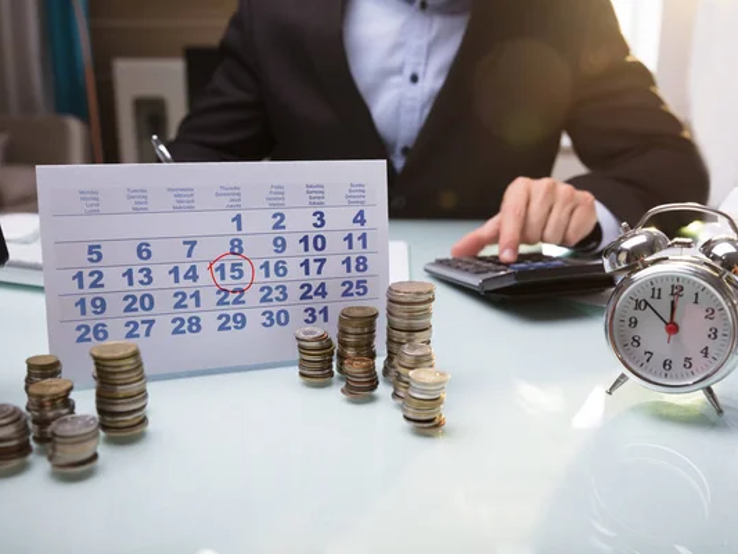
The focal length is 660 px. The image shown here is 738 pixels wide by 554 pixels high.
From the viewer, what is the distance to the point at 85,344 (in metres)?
0.54

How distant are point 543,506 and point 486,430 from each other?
10 cm

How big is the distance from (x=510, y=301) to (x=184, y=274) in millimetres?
386

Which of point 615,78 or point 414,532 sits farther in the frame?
point 615,78

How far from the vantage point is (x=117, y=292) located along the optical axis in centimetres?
54

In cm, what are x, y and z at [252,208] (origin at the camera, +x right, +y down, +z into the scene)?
(-10, -6, 56)

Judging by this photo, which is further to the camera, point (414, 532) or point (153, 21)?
point (153, 21)

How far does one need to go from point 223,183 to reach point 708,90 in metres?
1.02

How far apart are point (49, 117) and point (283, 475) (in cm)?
370

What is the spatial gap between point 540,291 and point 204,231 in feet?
1.24

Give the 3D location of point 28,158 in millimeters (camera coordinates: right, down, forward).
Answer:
(-1808, -628, 3479)

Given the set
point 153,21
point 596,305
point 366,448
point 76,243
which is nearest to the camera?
point 366,448

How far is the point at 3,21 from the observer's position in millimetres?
3941

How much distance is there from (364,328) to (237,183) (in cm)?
17

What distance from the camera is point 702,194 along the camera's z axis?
1272 mm

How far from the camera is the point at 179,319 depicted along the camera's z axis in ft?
1.84

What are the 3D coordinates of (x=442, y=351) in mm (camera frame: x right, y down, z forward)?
(70, 70, 621)

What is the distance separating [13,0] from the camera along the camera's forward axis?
12.8 feet

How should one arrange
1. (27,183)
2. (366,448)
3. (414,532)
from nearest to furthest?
(414,532)
(366,448)
(27,183)

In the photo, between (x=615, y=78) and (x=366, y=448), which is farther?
(x=615, y=78)

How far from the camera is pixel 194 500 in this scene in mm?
372

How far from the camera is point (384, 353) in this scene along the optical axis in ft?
1.99

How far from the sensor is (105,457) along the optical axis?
423 millimetres
